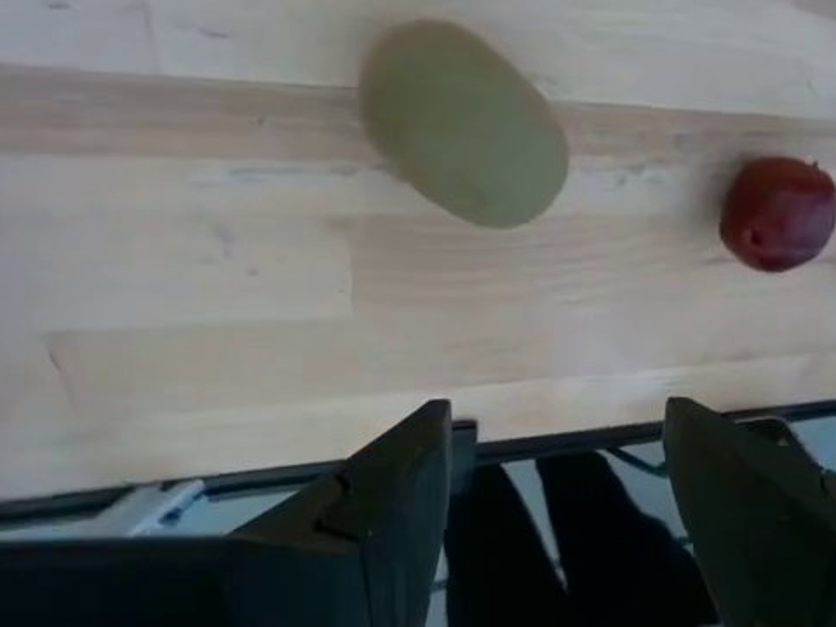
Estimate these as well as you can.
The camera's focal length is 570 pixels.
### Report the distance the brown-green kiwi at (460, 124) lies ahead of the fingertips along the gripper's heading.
about 7.1 centimetres

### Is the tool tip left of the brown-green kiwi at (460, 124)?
no

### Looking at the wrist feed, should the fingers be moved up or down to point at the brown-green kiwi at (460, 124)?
up

